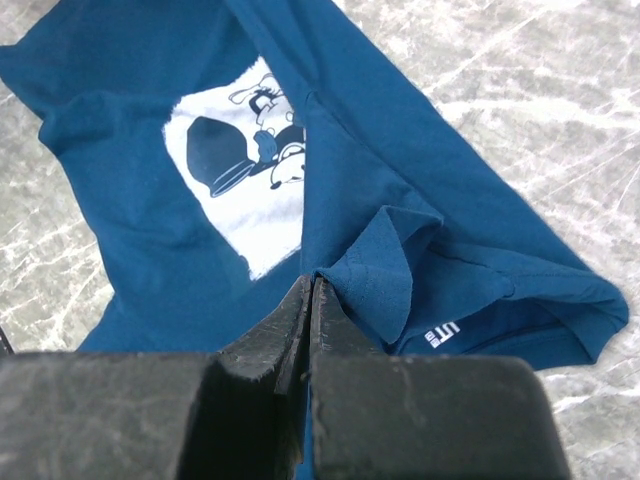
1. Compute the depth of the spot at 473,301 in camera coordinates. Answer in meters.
0.251 meters
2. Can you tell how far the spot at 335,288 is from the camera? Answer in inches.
5.6 inches
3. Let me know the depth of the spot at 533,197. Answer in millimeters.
274 millimeters
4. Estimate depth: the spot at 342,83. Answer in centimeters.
32.4 centimeters
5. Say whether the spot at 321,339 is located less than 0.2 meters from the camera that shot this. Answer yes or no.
yes
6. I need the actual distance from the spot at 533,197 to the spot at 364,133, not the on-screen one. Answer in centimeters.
13.2 centimeters
